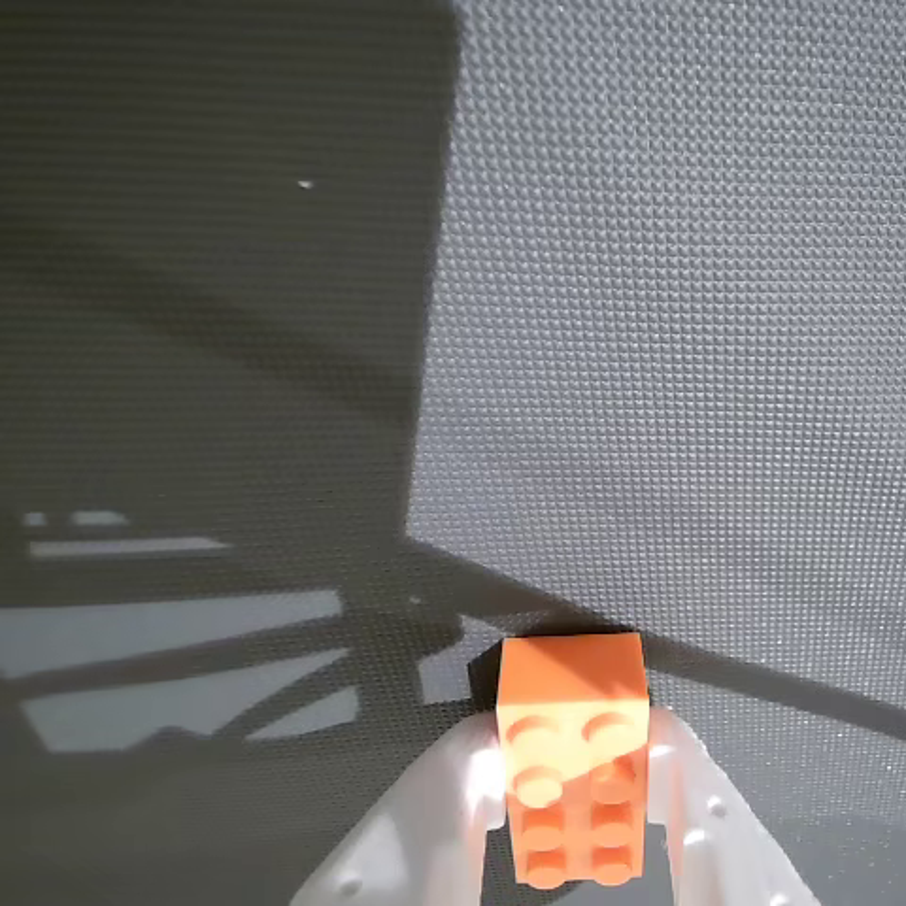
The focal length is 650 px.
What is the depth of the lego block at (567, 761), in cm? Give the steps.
True size ≈ 2.0 cm
Edges: (506, 764), (646, 758)
Size in the image = √((646 − 506)² + (764 − 758)²) = 140 px
Distance = focal length × true size ÷ size in the image = 650 × 2.0 ÷ 140 = 9.3 cm
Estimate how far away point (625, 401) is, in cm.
8.0
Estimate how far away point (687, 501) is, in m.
0.09
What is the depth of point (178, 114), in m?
0.07
